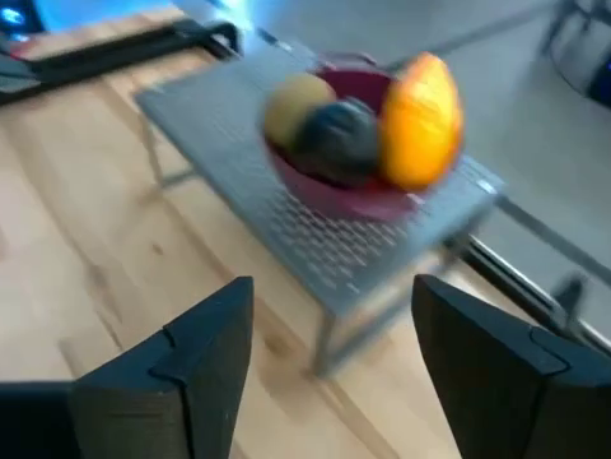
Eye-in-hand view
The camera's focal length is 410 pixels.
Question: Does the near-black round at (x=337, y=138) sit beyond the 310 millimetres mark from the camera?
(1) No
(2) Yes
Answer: 1

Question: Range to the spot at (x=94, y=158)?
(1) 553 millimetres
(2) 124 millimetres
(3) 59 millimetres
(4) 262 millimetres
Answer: 1

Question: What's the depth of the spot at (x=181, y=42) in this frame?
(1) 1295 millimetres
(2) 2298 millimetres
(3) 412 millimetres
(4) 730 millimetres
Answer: 4

